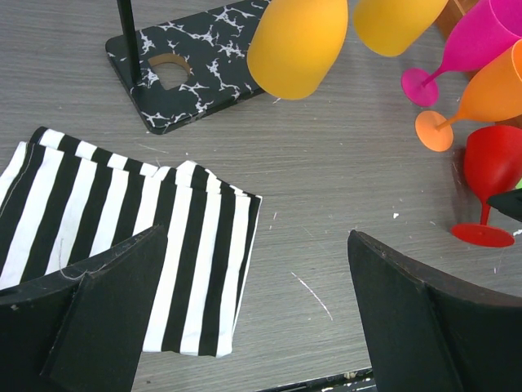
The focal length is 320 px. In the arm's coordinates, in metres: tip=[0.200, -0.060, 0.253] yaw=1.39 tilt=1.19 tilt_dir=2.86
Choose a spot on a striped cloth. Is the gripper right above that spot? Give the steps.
Striped cloth: at (75, 198)
Going straight down, the gripper lands at: (209, 270)
Offset right in the picture ~ -0.153 m
Offset up in the picture ~ 0.074 m
Picture right, in the arm's axes = (cos(yaw), sin(yaw)) = (cos(1.39), sin(1.39)) = (0.180, 0.984)
Picture up, in the arm's axes = (-sin(yaw), cos(yaw)) = (-0.984, 0.180)
Move = offset right * picture right + offset up * picture up = -0.153 * (0.180, 0.984) + 0.074 * (-0.984, 0.180) = (-0.100, -0.137) m
Target = tip + move = (0.200, -0.060) + (-0.100, -0.137) = (0.100, -0.197) m
Length of the move = sqrt((-0.100)**2 + (-0.137)**2) = 0.170 m
Lined up (within 0.02 m)? 0.170 >= 0.02, so no
